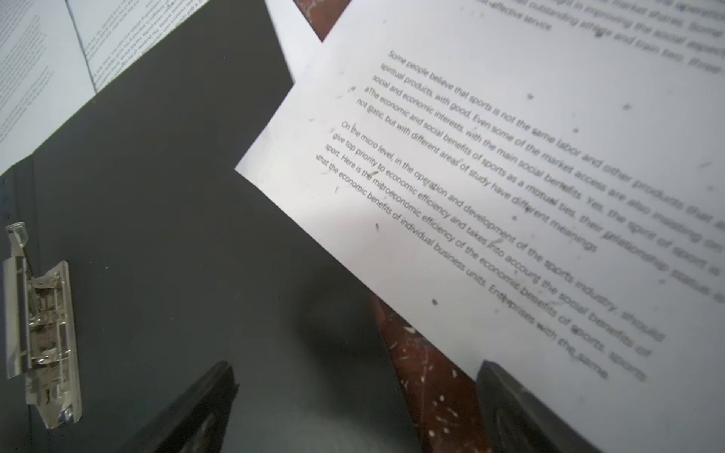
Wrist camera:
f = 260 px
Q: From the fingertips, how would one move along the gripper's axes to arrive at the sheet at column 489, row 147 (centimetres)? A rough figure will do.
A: 6 centimetres right, 7 centimetres up, 4 centimetres forward
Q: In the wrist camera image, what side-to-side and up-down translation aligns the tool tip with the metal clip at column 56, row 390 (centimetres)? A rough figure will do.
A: 20 centimetres left, 8 centimetres down
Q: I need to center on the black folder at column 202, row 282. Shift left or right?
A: left
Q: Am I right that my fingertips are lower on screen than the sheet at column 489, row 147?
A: yes
